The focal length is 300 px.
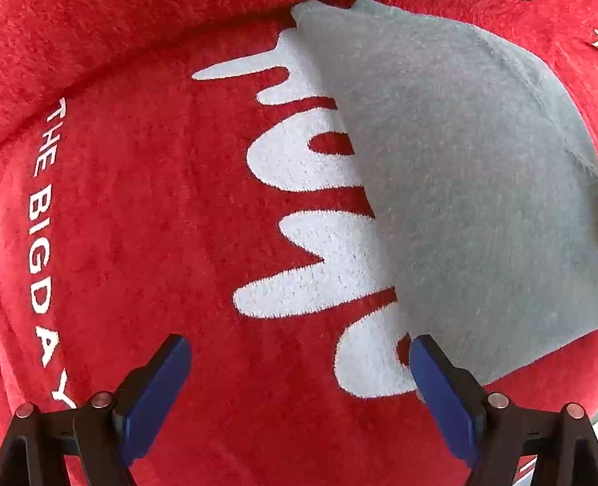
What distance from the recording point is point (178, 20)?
18.1cm

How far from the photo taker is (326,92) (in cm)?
20.1

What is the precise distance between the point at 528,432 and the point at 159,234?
21.2cm

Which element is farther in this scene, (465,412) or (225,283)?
(225,283)

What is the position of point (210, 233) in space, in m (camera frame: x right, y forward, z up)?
(-0.056, 0.184, 0.006)

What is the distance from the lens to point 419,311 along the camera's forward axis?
6.24 inches

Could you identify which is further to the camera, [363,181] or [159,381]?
[363,181]

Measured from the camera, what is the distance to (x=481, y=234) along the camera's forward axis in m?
0.155

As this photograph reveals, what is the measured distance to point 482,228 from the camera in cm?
15.5

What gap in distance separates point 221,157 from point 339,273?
0.111 metres

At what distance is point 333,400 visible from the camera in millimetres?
157

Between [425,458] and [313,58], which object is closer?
[425,458]

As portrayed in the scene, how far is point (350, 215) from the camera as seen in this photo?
178mm

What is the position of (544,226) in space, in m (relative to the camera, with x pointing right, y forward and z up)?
(0.159, 0.147, 0.012)

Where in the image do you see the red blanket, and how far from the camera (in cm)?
(140, 224), 18.8 cm

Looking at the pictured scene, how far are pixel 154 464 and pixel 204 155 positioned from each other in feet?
0.738

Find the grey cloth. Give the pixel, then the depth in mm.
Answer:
(482, 195), 161 mm

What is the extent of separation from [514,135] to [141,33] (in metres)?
0.303

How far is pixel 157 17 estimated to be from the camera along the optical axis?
16.9cm
